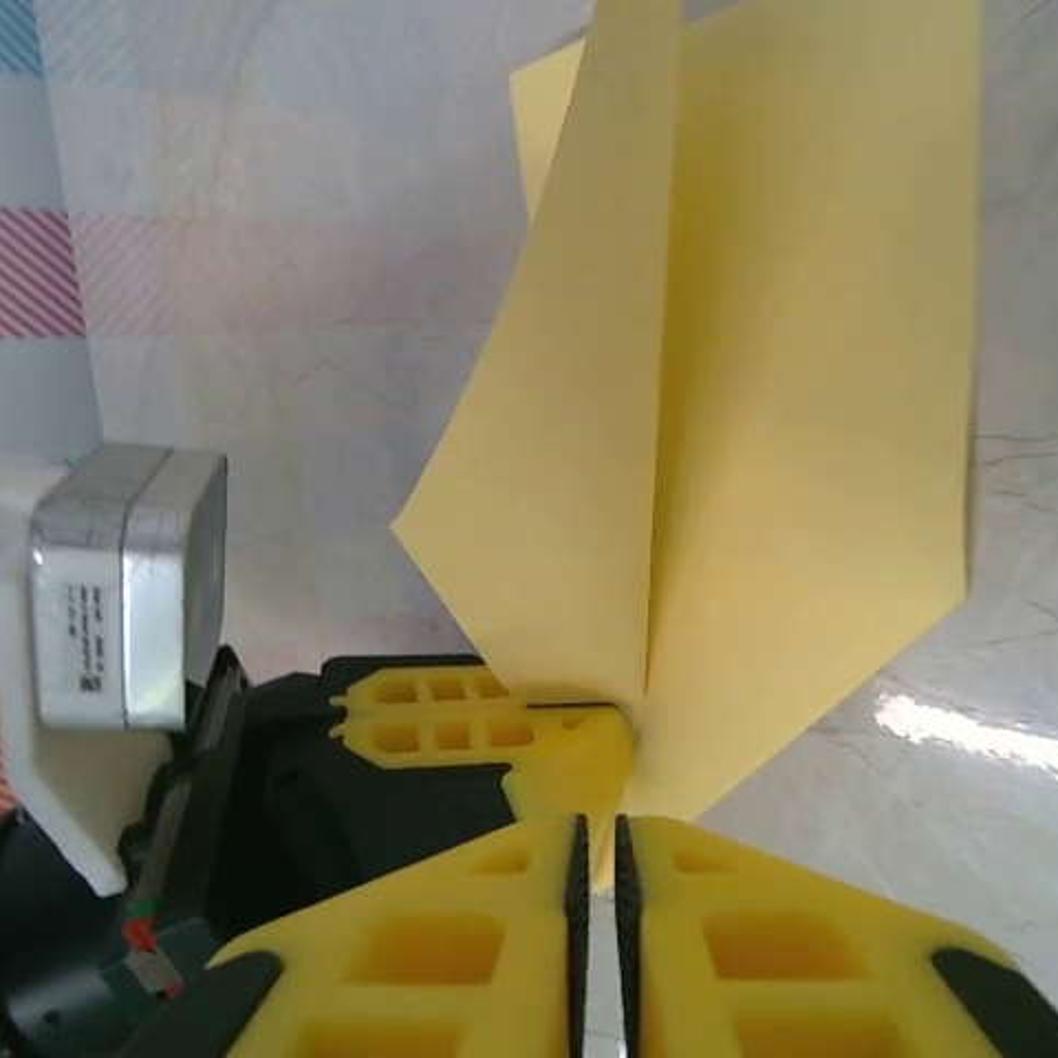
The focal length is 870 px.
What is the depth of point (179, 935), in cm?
13.7
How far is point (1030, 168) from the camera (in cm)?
11.9
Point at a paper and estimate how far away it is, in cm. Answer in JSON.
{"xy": [801, 549], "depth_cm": 15.8}
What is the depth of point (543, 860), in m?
0.08
